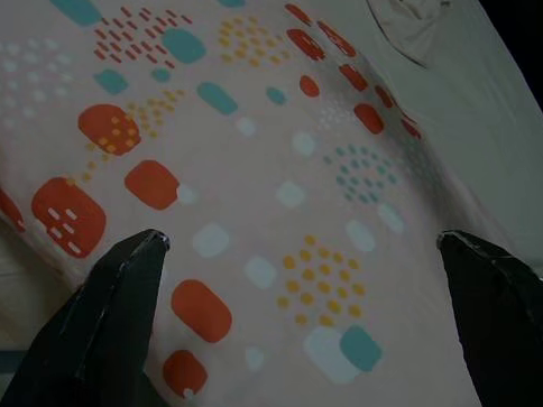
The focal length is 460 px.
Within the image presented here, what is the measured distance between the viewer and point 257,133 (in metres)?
0.307

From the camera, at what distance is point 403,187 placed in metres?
0.357

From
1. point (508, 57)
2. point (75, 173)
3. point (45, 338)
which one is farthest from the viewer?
point (508, 57)

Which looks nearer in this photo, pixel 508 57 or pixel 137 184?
pixel 137 184

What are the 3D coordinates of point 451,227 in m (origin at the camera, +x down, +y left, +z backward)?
(0.019, -0.147, -0.374)

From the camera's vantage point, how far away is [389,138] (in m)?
0.375

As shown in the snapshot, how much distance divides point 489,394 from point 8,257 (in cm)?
29.1

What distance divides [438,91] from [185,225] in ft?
2.198

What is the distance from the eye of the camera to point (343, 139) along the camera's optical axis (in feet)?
1.124

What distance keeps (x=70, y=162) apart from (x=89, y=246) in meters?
0.049

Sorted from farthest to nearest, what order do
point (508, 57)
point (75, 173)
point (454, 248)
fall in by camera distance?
1. point (508, 57)
2. point (75, 173)
3. point (454, 248)

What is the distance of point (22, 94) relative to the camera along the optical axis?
0.260 metres

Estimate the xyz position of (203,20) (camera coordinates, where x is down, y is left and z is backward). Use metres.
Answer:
(-0.133, 0.049, -0.328)

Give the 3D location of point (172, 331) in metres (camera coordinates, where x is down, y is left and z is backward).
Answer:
(0.070, 0.054, -0.249)

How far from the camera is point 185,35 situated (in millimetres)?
316

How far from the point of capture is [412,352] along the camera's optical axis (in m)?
0.291

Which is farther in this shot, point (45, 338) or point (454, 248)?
point (454, 248)

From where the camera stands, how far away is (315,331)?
0.271 m

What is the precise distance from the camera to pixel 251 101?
1.036ft

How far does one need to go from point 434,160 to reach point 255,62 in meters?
0.187

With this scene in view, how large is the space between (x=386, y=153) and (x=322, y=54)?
0.098 meters

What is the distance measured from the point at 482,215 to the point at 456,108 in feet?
1.417

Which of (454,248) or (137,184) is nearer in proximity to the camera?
(454,248)
